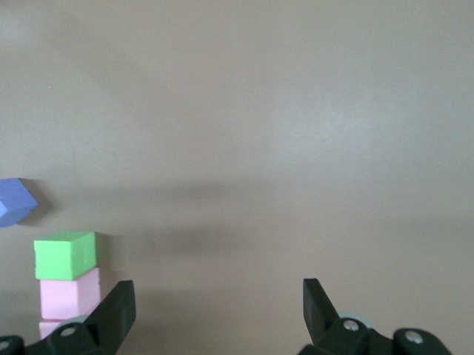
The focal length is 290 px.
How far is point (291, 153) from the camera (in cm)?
44.6
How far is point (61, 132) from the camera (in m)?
0.477
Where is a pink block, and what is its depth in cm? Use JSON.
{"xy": [69, 296], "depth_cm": 42.8}
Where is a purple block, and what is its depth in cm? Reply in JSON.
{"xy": [15, 202], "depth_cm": 45.0}
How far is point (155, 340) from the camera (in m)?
0.491
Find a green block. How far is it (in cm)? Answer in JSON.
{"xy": [65, 255], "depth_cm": 42.3}
